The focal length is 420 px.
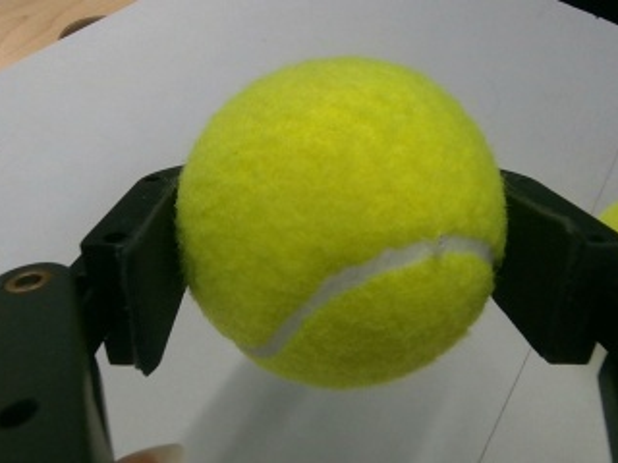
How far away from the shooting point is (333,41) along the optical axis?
27.2cm

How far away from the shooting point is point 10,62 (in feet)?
0.88

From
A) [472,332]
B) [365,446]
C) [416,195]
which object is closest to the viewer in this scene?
[416,195]

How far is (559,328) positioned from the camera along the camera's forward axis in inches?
3.23

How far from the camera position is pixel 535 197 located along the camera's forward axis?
0.299 ft

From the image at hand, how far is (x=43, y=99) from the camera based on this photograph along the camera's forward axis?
223 millimetres

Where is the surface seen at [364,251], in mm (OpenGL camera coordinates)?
(9, -3, -68)

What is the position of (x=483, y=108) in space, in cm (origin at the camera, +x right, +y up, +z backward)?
(10.4, 7.3, -25.0)

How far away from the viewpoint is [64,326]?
6.2 centimetres

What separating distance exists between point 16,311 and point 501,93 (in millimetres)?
273

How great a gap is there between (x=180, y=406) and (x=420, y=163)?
0.12 metres

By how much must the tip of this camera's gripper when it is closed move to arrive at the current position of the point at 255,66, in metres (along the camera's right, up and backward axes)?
(-0.036, 0.095, -0.143)

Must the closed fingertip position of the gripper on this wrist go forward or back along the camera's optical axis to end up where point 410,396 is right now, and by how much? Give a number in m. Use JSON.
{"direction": "forward", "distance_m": 0.050}

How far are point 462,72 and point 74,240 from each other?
0.24m

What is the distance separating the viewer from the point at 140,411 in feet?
0.48

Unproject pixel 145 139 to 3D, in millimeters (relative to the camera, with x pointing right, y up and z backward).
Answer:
(-83, 47, -213)

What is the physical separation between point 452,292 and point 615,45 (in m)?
0.33

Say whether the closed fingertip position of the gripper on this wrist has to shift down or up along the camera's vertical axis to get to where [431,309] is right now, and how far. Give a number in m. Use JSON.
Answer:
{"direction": "down", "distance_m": 0.018}

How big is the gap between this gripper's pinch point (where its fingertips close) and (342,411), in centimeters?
8.4

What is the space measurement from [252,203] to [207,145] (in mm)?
17

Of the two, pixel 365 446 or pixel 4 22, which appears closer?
pixel 365 446

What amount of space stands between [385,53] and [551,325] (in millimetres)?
231

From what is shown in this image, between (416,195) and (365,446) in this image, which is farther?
(365,446)

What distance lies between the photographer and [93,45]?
25.1 cm

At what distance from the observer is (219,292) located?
81 mm

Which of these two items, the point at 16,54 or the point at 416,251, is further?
the point at 16,54

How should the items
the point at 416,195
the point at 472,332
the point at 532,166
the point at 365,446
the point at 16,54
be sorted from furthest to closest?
1. the point at 16,54
2. the point at 532,166
3. the point at 472,332
4. the point at 365,446
5. the point at 416,195
